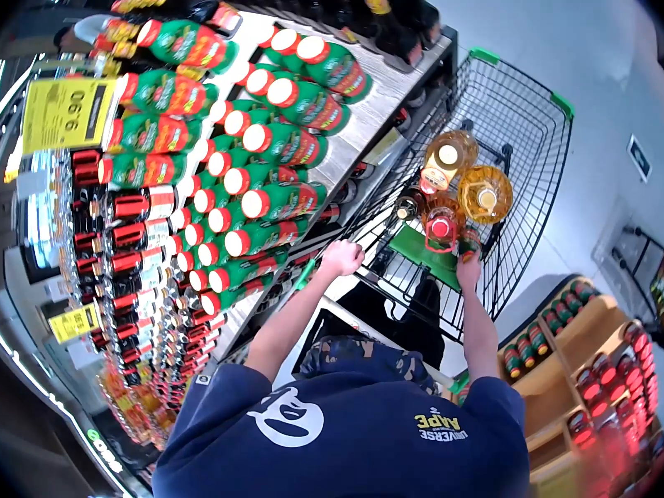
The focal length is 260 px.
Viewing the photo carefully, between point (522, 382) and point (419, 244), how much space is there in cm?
108.5

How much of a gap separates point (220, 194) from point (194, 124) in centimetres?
18.8

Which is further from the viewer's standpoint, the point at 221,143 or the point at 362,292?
the point at 362,292

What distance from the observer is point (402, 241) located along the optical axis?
2.515 feet

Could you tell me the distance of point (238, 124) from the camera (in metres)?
0.435

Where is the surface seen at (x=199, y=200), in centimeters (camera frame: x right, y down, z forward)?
(-30.5, -11.2, 52.5)

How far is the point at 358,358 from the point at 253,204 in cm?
38.6

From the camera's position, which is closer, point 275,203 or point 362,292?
point 275,203

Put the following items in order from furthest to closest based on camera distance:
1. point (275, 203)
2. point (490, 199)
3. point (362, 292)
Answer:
point (362, 292)
point (490, 199)
point (275, 203)

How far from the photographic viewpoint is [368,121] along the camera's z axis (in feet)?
1.843

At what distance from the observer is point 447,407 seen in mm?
287

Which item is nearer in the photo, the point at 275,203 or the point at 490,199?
the point at 275,203

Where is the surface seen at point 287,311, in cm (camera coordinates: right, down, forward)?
(-8.4, 11.7, 46.4)

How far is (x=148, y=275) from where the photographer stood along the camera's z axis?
0.675 metres

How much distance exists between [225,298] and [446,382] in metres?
0.618

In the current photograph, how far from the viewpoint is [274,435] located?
0.211m

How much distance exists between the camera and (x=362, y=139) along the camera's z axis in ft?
1.890

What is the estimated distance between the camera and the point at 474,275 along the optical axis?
25.55 inches

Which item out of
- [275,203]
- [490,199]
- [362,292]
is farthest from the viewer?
[362,292]

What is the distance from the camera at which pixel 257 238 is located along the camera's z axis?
20.46 inches

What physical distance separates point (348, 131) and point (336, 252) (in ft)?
0.988

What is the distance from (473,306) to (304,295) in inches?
15.08

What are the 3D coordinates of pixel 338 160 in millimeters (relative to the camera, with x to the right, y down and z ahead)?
(17, -223, 615)
